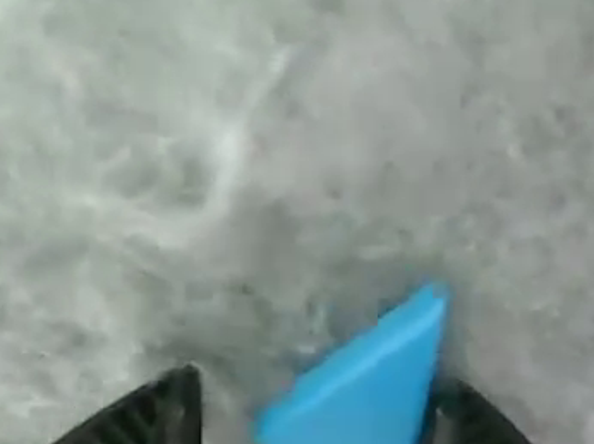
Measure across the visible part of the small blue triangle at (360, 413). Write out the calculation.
Actual size ≈ 2.2 cm
Endpoints: (282, 398), (422, 425)
Size in the image = √((422 − 282)² + (425 − 398)²) = 143 px
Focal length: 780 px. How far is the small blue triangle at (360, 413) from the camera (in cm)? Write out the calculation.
Distance from the camera = focal length × actual size / size in the image = 780 × 2.2 / 143 = 12.0 cm
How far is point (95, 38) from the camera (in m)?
0.100
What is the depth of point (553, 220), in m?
0.110
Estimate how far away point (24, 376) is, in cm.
12.2
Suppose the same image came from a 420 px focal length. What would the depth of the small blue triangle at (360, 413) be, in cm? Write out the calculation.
Distance from the camera = focal length × actual size / size in the image = 420 × 2.2 / 143 = 6.5 cm
